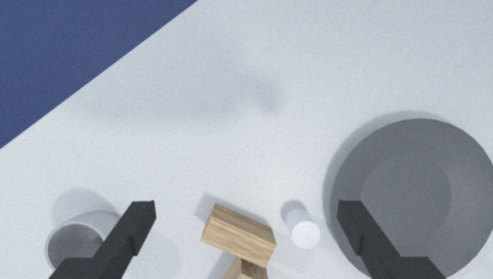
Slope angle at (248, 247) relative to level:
0°
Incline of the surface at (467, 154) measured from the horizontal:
22°
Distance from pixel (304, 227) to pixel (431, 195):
16.3 cm
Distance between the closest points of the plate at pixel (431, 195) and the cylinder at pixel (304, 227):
1.7 cm
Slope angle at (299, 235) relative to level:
0°
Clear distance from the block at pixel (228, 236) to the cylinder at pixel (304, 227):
1.7 cm
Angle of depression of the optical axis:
84°
